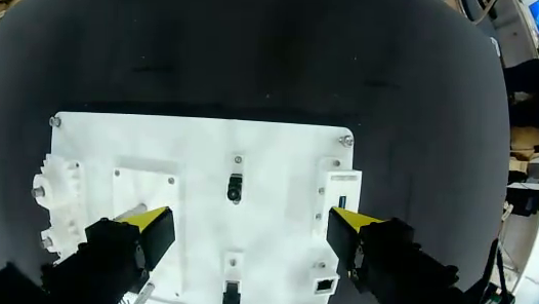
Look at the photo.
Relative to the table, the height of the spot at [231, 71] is 0 mm.
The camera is 170 mm above the table.
